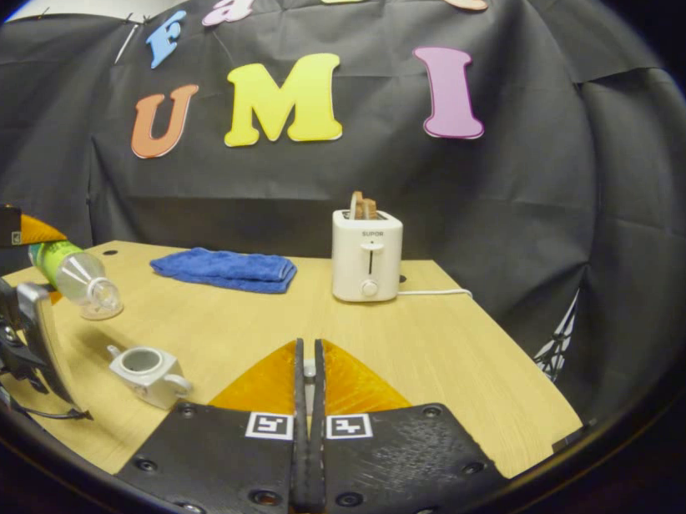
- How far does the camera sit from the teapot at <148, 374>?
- approx. 17.0 cm
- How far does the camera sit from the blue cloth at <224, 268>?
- approx. 59.1 cm
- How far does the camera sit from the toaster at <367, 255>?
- approx. 45.3 cm
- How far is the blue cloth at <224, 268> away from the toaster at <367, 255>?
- approx. 33.8 cm
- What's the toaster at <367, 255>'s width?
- approx. 12.5 cm
